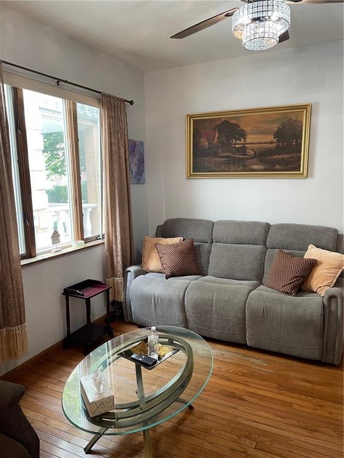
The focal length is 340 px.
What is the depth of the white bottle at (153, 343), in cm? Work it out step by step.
Opposite edges: (153, 326), (152, 358)
Real size across the line of sight ≈ 20.4 cm
Apparent size = √((153 − 152)² + (358 − 326)²) = 32 px
Distance from the camera = focal length × real size / apparent size = 340 × 20.4 / 32 = 216.7 cm
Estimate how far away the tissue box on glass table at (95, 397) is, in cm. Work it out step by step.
Opposite edges: (88, 374), (104, 413)
Real size across the line of sight ≈ 20.9 cm
Apparent size = √((104 − 88)² + (413 − 374)²) = 42 px
Distance from the camera = focal length × real size / apparent size = 340 × 20.9 / 42 = 169.2 cm
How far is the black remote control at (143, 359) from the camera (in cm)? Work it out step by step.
Opposite edges: (132, 354), (154, 364)
Real size across the line of sight ≈ 14.8 cm
Apparent size = √((154 − 132)² + (364 − 354)²) = 24 px
Distance from the camera = focal length × real size / apparent size = 340 × 14.8 / 24 = 209.7 cm
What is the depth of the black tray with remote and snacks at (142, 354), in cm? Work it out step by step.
Opposite edges: (118, 355), (179, 349)
Real size across the line of sight ≈ 38.6 cm
Apparent size = √((179 − 118)² + (355 − 349)²) = 61 px
Distance from the camera = focal length × real size / apparent size = 340 × 38.6 / 61 = 215.1 cm
